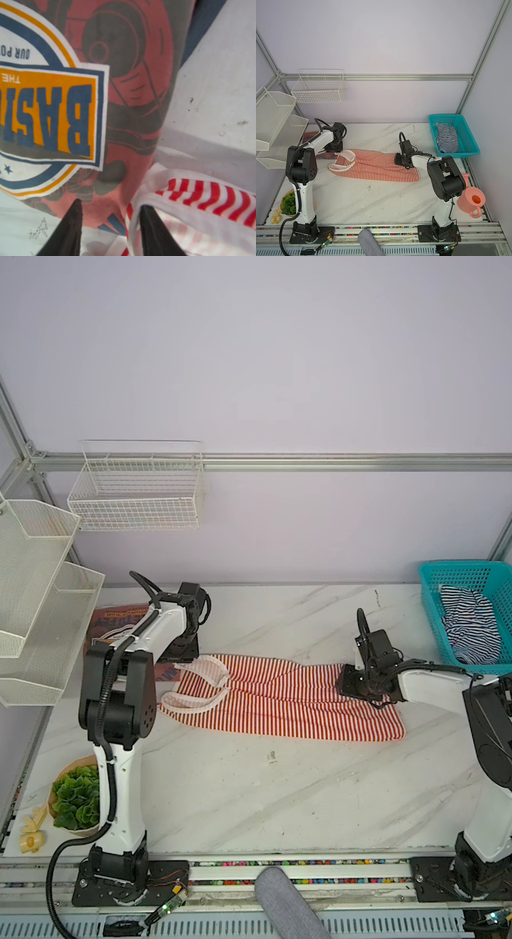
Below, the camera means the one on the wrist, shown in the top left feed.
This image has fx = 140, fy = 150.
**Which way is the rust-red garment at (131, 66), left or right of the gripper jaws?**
right

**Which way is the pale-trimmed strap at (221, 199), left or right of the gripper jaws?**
right

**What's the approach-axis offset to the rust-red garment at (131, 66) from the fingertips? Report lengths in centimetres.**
1.4 centimetres

